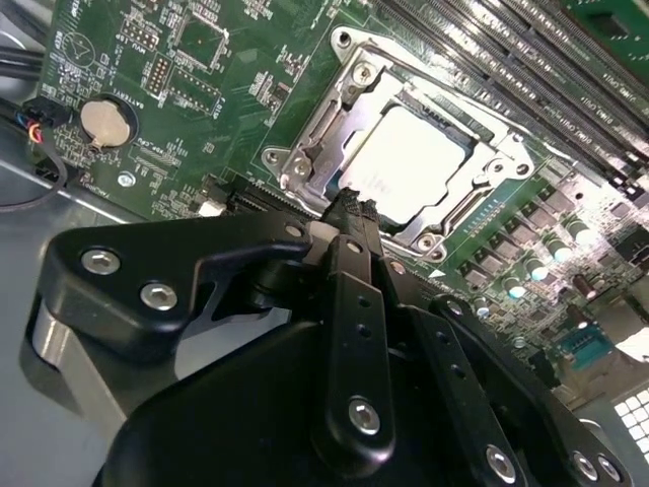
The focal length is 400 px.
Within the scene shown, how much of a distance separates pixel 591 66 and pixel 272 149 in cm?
12.7

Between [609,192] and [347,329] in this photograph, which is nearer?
[347,329]

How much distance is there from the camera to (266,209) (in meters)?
0.188

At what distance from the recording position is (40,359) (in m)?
0.074

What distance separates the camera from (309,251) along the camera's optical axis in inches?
4.55

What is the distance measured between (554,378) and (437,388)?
187 millimetres

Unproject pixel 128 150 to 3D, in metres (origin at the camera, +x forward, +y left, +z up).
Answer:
(0.177, 0.086, 0.040)

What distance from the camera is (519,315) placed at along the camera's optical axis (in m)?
0.223

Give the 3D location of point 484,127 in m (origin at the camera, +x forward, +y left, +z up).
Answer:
(0.164, -0.066, 0.047)

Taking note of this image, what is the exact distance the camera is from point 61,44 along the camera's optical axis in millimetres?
154

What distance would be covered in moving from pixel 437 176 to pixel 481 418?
11.6cm

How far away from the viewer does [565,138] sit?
163 millimetres

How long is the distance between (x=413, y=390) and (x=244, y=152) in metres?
0.127

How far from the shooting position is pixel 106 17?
148 mm

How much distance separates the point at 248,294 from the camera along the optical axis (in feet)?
0.348

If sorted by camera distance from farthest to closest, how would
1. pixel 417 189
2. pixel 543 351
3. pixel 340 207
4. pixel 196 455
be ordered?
1. pixel 543 351
2. pixel 417 189
3. pixel 340 207
4. pixel 196 455

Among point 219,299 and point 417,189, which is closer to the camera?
point 219,299

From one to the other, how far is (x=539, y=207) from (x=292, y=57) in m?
0.126

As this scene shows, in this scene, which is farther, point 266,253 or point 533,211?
point 533,211

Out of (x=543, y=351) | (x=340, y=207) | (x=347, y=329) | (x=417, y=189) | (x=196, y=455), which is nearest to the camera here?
(x=196, y=455)

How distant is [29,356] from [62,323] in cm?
1.6

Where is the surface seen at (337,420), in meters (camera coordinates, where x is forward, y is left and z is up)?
(0.060, -0.002, -0.027)

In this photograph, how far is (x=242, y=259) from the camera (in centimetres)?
9.4
